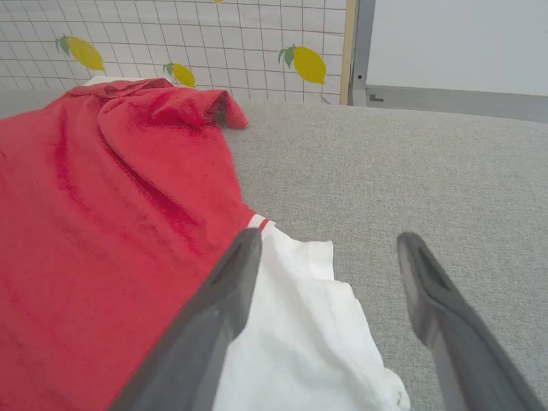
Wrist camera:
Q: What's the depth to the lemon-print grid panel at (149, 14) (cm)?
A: Approx. 84.8 centimetres.
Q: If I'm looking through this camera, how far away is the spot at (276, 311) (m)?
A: Approx. 0.204 metres.
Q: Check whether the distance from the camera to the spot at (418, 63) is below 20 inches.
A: No.
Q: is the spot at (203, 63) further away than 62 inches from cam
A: No.
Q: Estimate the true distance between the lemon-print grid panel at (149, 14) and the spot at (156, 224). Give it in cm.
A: Approx. 78.5 centimetres.
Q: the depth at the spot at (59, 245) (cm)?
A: Approx. 25.7 centimetres.
